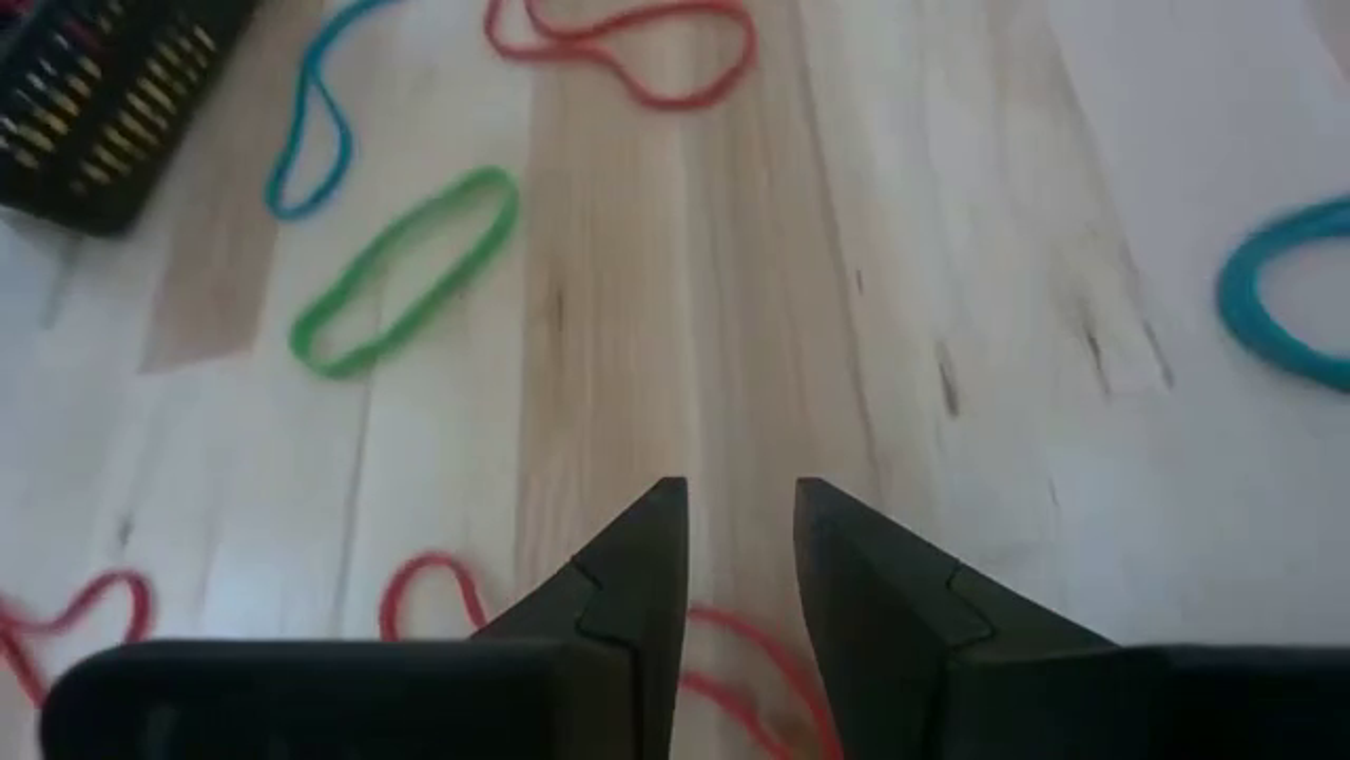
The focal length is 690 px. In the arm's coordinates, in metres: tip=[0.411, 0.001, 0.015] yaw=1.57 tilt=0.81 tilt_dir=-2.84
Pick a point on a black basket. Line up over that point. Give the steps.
Black basket: at (110, 62)
Spot straight below the gripper: (774, 532)
Offset right in the image ≈ -0.196 m
Offset up in the image ≈ 0.149 m
Image right, in the arm's axes = (cos(yaw), sin(yaw)) = (cos(1.57), sin(1.57)) = (0.001, 1.000)
Image up, in the arm's axes = (-sin(yaw), cos(yaw)) = (-1.000, 0.001)
Move = offset right · image right + offset up · image up = -0.196 · (0.001, 1.000) + 0.149 · (-1.000, 0.001) = (-0.149, -0.196) m
New position = tip + move = (0.411, 0.001) + (-0.149, -0.196) = (0.262, -0.195) m
Length of the move = √((-0.149)² + (-0.196)²) = 0.246 m
Lined up before moving (within 0.02 m)? 0.246 ≥ 0.02, so no
